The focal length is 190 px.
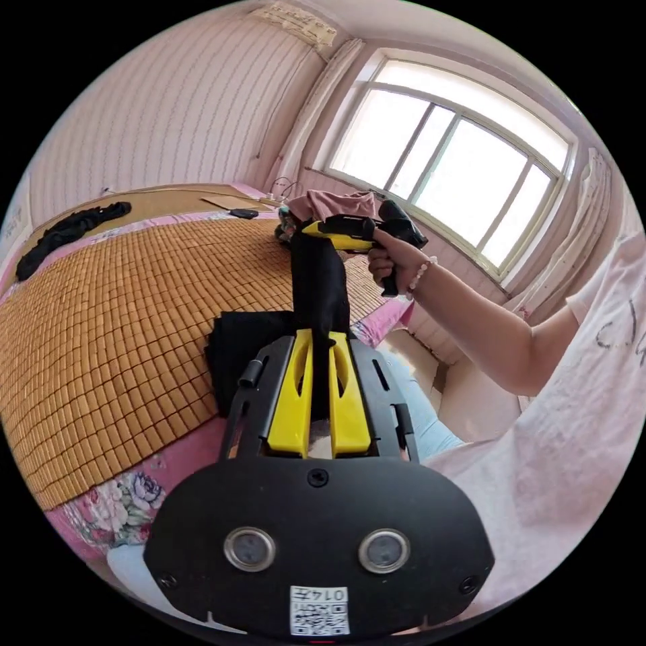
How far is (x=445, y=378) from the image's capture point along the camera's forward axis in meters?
1.603

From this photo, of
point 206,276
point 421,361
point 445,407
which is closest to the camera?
point 206,276

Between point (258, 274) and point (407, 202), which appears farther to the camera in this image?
point (407, 202)

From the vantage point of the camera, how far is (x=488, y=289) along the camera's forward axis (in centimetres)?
122.2

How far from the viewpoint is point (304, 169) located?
1689mm

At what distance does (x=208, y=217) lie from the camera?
2.580 feet

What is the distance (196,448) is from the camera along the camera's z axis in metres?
0.219

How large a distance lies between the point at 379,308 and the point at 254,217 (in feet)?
2.927

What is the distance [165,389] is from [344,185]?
2119 mm

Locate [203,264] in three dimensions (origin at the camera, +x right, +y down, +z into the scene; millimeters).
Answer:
(-399, -214, 531)

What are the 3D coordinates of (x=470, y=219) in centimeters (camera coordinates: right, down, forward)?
(131.6, -99.1, 123.6)

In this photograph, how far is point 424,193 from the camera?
136.3 cm

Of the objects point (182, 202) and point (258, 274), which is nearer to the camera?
point (258, 274)

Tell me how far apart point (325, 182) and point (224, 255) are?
1.726m

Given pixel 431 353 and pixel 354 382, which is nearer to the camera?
pixel 354 382

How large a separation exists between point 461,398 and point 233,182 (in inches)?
114.78

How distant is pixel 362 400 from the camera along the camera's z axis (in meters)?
0.078

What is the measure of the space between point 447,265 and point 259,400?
1.769 m

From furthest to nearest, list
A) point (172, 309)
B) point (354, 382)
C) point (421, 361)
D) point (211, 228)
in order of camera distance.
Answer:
point (421, 361) → point (211, 228) → point (172, 309) → point (354, 382)

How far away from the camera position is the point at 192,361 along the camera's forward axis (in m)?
0.323

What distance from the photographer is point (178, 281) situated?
0.447m

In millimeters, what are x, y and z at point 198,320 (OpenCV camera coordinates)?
(-297, -21, 392)
